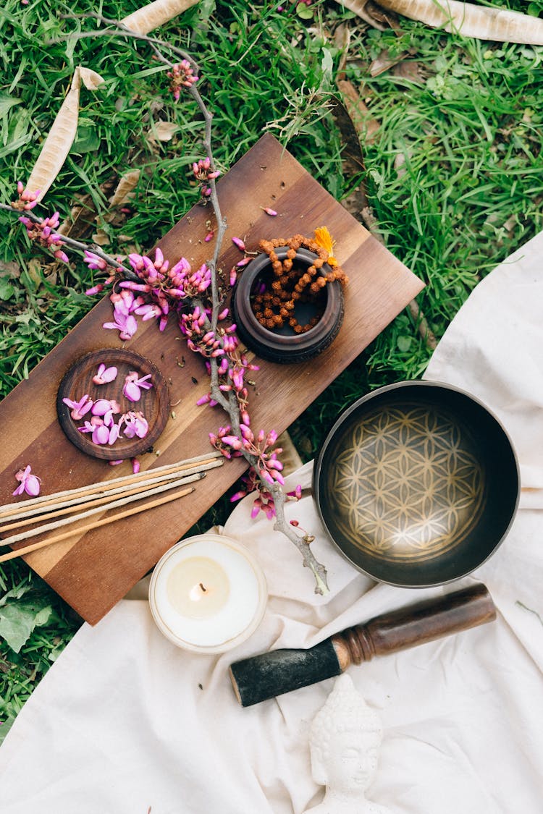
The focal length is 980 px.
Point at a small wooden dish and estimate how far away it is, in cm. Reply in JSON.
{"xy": [113, 391], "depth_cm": 66.9}
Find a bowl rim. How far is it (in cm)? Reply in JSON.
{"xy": [344, 418], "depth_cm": 66.6}
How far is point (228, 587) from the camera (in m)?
0.691
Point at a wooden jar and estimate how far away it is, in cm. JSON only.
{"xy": [286, 334], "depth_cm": 67.5}
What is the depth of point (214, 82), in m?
0.733
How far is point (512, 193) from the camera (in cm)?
75.2
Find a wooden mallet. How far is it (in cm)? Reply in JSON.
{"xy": [359, 645], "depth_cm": 69.6}
